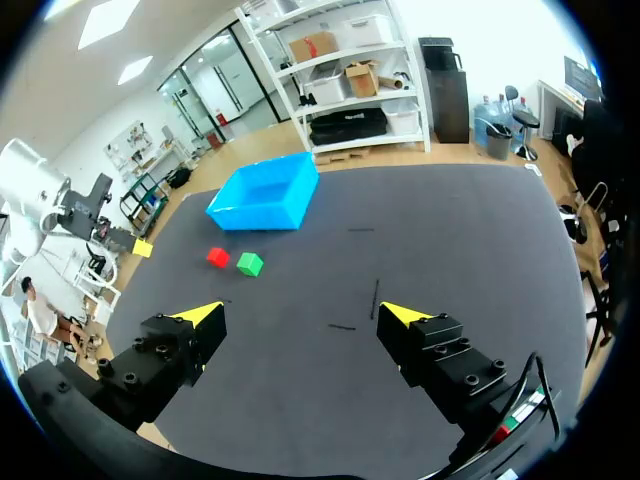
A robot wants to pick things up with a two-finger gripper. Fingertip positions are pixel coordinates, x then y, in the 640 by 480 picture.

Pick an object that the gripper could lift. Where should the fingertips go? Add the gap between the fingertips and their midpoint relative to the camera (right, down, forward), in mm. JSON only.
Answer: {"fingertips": [[243, 283], [261, 251]], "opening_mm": 72, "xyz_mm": [-103, 62, 376]}

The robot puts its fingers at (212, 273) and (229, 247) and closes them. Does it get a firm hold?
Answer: Yes

